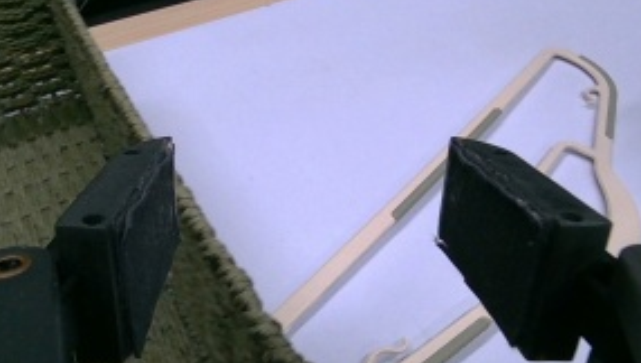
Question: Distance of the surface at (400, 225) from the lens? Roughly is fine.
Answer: 31 cm

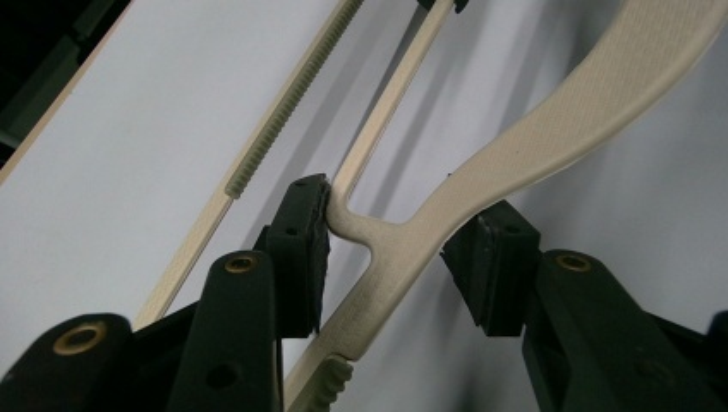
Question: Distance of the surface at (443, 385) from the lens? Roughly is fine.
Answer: 11 cm

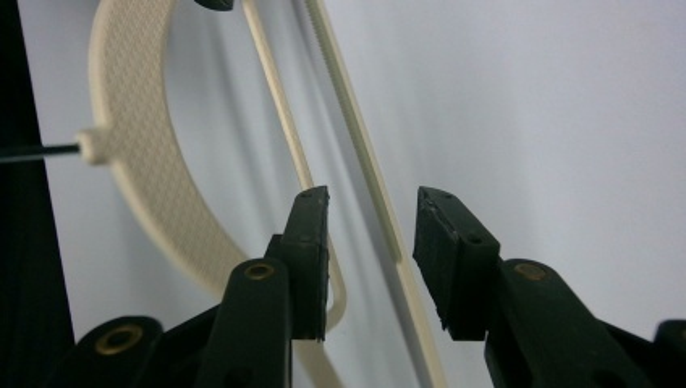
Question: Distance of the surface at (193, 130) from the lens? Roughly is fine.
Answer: 19 cm

